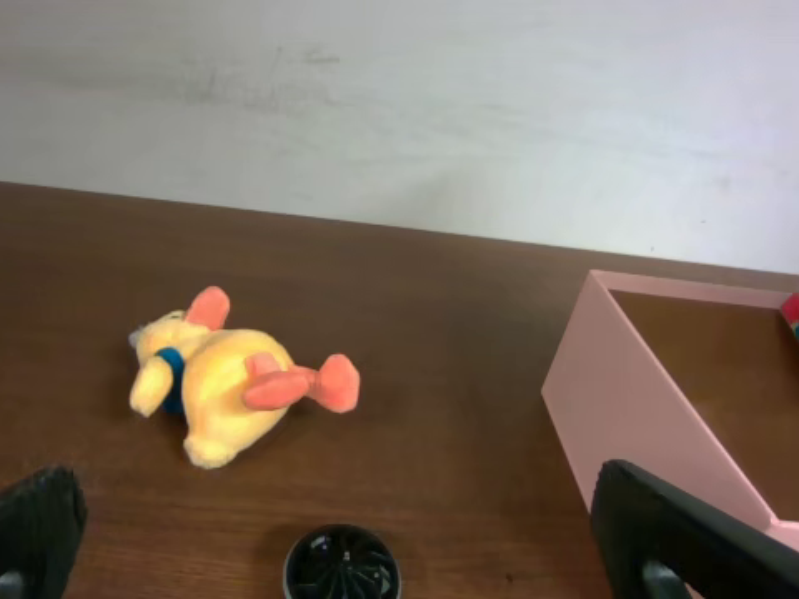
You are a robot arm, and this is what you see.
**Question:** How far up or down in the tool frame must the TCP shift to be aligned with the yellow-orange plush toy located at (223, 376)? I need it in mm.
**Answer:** 95 millimeters down

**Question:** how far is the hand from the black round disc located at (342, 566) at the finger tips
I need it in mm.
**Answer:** 167 millimeters

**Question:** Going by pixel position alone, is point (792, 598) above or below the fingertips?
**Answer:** below

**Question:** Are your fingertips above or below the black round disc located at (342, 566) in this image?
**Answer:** above

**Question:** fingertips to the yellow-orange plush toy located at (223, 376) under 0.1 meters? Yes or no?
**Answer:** no

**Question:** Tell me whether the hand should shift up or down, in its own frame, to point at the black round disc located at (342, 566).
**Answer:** down

